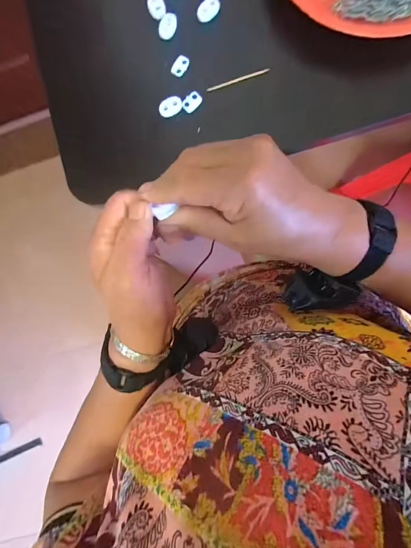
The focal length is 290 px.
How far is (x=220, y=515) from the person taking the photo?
0.162 m

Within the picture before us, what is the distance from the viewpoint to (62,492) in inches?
11.02

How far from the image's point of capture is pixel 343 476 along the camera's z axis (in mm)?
149

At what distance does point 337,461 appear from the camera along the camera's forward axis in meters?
0.155

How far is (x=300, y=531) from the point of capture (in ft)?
0.468

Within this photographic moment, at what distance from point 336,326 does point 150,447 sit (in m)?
0.161

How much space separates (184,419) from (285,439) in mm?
71

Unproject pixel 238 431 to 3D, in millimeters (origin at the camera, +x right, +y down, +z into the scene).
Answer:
(21, 101, 189)

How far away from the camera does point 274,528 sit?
0.151 metres

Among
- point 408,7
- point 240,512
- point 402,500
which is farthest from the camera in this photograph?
point 408,7

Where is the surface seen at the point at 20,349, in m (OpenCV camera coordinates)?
(-1.011, 0.416, 1.608)

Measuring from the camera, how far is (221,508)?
6.46 inches

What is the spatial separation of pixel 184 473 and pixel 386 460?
0.369 ft

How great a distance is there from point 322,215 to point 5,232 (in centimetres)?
155.5

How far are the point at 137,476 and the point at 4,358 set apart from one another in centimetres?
174.4

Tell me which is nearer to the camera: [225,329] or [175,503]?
[175,503]

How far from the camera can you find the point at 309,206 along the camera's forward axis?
0.631 feet

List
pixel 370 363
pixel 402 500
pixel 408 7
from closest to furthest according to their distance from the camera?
pixel 402 500, pixel 370 363, pixel 408 7

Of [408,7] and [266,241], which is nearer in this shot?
[266,241]

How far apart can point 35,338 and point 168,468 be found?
5.634 ft

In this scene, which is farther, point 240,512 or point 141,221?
point 141,221

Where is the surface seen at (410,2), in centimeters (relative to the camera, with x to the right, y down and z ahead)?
(18.0, -23.8, 25.8)

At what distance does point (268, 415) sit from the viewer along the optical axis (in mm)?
188
